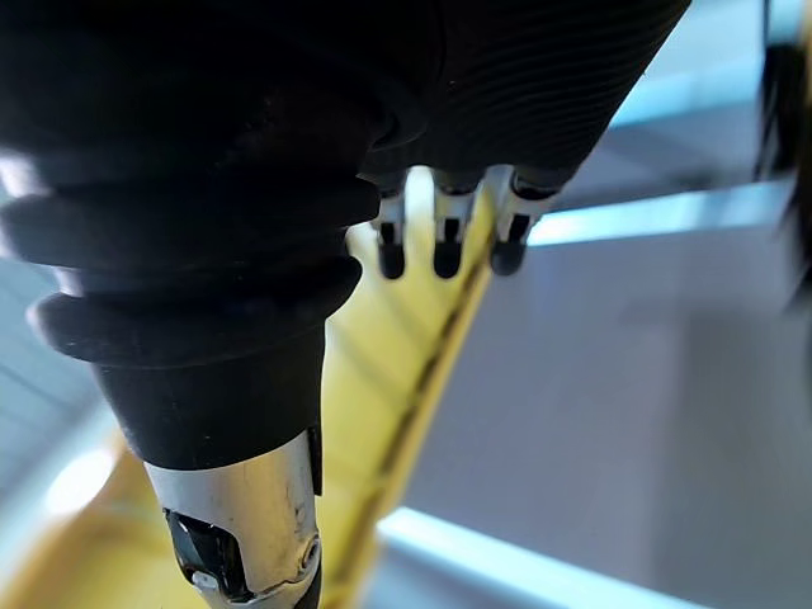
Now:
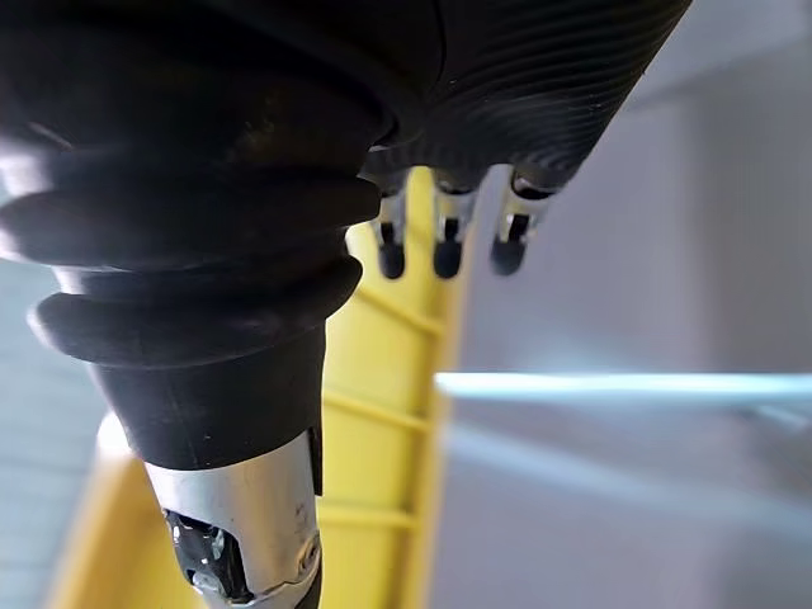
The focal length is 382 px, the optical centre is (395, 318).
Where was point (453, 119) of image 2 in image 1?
on the gripper
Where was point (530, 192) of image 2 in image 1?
on the gripper
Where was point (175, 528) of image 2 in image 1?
on the gripper
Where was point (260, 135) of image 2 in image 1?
on the gripper
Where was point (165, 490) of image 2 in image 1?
on the gripper
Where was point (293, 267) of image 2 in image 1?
on the gripper
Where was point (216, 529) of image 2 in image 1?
on the gripper
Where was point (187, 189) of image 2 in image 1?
on the gripper
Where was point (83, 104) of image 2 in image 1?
on the gripper
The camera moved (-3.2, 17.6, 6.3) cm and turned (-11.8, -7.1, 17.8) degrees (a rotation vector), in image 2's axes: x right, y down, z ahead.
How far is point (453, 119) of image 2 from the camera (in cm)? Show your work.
Same point in image 1: it moves with the camera, so can't triangulate
Estimated depth: about 7.4 cm
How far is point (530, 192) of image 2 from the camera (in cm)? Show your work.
Same point in image 1: it moves with the camera, so can't triangulate
Estimated depth: about 12.0 cm
